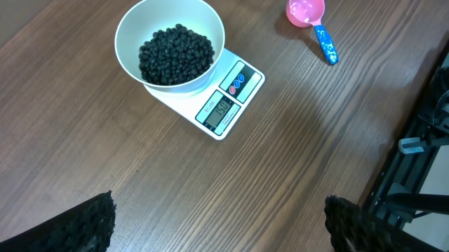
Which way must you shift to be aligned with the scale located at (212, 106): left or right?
left
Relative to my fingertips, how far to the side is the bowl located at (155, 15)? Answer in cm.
left by 12.1
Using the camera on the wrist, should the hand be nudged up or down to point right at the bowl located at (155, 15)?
up
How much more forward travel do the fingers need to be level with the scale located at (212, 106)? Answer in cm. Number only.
30.8
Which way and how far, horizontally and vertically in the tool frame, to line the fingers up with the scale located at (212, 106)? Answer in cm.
left by 2.3 and down by 7.3
